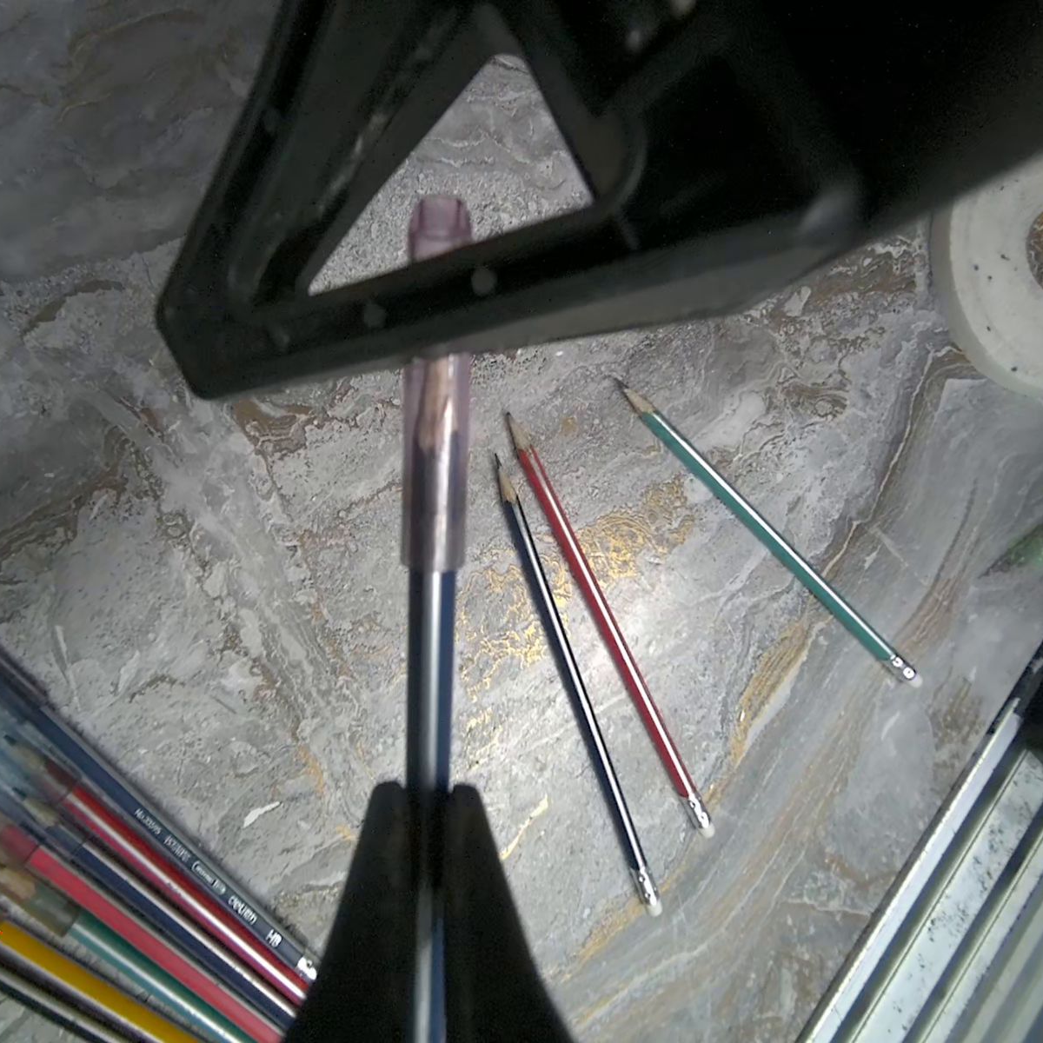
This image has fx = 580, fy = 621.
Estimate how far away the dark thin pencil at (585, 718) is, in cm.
22.5
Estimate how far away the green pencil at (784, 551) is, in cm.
25.1
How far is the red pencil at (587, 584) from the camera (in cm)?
22.7
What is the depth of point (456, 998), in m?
0.061
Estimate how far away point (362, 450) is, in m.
0.231
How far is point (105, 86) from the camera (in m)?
0.220
